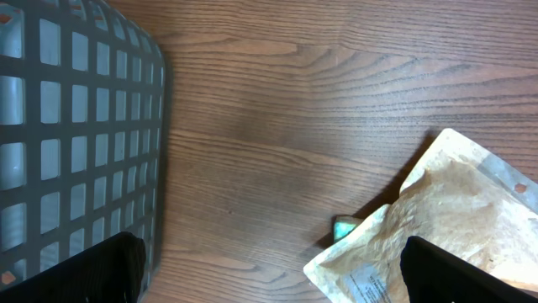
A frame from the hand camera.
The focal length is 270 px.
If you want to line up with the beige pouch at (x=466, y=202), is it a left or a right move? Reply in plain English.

With the gripper as reference, the beige pouch at (x=466, y=202) sits to the right.

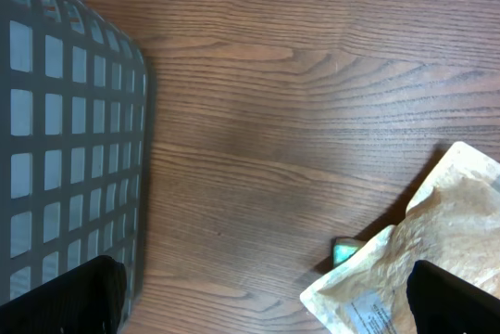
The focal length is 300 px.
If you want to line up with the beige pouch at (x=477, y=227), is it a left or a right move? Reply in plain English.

With the gripper as reference, the beige pouch at (x=477, y=227) sits to the right.

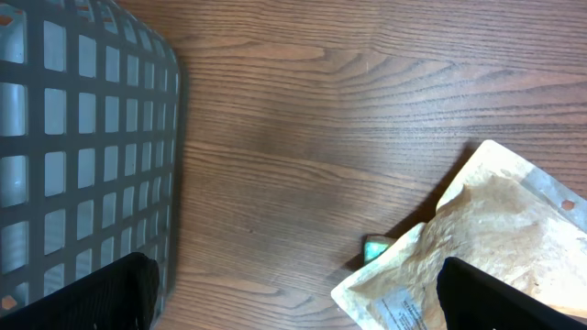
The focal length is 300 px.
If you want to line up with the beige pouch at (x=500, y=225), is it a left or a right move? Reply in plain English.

With the gripper as reference, the beige pouch at (x=500, y=225) sits to the right.

